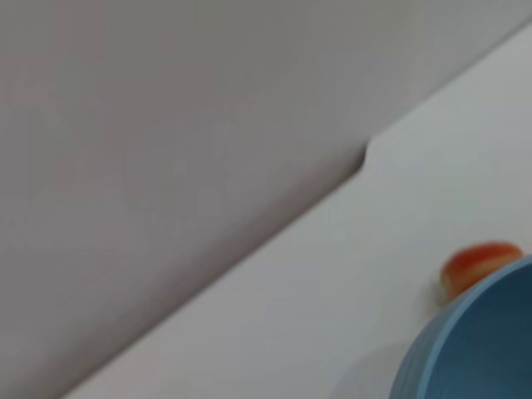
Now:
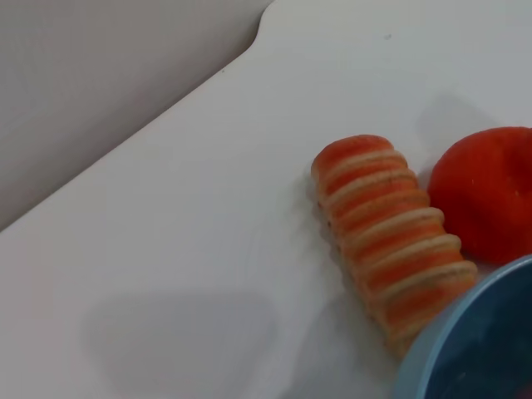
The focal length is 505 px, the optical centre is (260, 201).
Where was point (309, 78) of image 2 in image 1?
[420, 195]
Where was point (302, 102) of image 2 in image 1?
[417, 216]
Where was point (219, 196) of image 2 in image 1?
[347, 305]
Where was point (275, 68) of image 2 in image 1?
[386, 187]
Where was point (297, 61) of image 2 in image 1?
[406, 181]
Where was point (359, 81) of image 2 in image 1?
[471, 196]
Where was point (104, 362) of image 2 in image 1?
out of view
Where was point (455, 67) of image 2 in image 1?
out of view
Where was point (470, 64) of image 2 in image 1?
out of view
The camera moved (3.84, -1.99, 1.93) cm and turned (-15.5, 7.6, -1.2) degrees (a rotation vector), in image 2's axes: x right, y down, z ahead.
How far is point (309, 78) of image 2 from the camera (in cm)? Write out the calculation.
Match in image 1: (420, 195)
Lens distortion: small
Without the rotation = (420, 195) rotated by (15.5, -7.6, 1.2) degrees = (355, 60)
Shift in x = 355 - 309 = 46 px
Pixels from centre = 355 - 260 = 95 px
Depth = (focal length × move right - pixels from centre × move ahead) / shift = (505 × 3.84 - 95 × 1.93) / 46 = (1939.2 - 183.35) / 46 = 1755.85 / 46 = 38.2 cm
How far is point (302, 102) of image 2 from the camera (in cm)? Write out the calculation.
Match in image 1: (417, 216)
Lens distortion: small
Without the rotation = (417, 216) rotated by (15.5, -7.6, 1.2) degrees = (350, 81)
Shift in x = 350 - 302 = 48 px
Pixels from centre = 350 - 260 = 90 px
Depth = (focal length × move right - pixels from centre × move ahead) / shift = (505 × 3.84 - 90 × 1.93) / 48 = (1939.2 - 173.7) / 48 = 1765.5 / 48 = 36.8 cm
